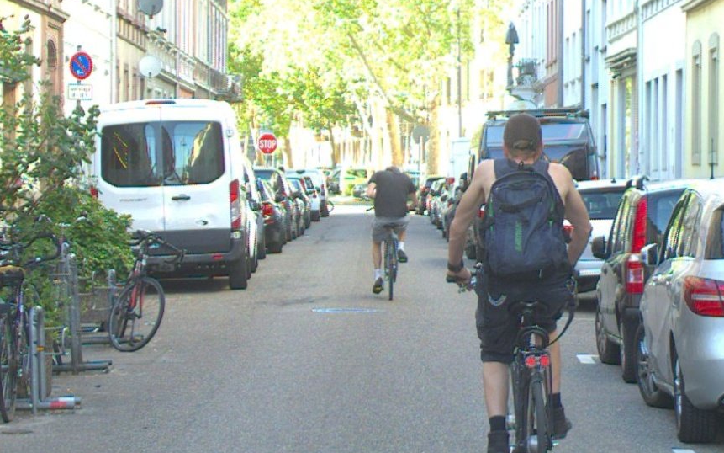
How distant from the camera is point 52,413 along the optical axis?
1852 centimetres

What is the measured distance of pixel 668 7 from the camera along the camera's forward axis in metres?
61.6

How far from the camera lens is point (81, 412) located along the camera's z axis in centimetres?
1856

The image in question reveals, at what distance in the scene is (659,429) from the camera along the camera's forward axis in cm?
1805

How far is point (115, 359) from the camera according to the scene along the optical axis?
79.0 feet

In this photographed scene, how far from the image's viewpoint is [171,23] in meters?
75.4

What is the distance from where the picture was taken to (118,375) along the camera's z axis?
72.3 feet

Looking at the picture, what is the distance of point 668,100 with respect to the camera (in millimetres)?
61628

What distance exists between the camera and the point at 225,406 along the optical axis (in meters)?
19.2
